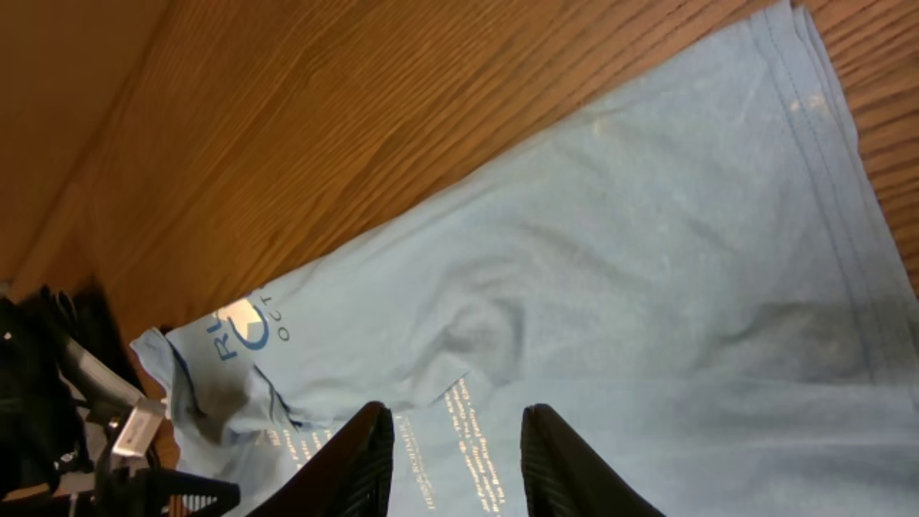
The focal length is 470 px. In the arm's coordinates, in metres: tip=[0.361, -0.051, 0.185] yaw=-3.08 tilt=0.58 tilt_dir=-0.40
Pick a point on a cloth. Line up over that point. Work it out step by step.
Cloth: pixel (649, 282)
Spot straight below the gripper: (633, 265)
Offset right in the picture ≈ 0.009 m
Offset up in the picture ≈ -0.009 m
Picture right, in the arm's axes = (cos(yaw), sin(yaw)) = (cos(-3.08), sin(-3.08)) = (-0.998, -0.062)
Picture up, in the arm's axes = (-sin(yaw), cos(yaw)) = (0.062, -0.998)
Move = offset right × picture right + offset up × picture up = 0.009 × (-0.998, -0.062) + (-0.009) × (0.062, -0.998) = (-0.010, 0.008) m
Target = tip + move = (0.361, -0.051) + (-0.010, 0.008) = (0.351, -0.043) m
Distance to move = √((-0.010)² + 0.008²) = 0.013 m
Lined up to begin with (within 0.02 m)? 0.013 < 0.02, so yes
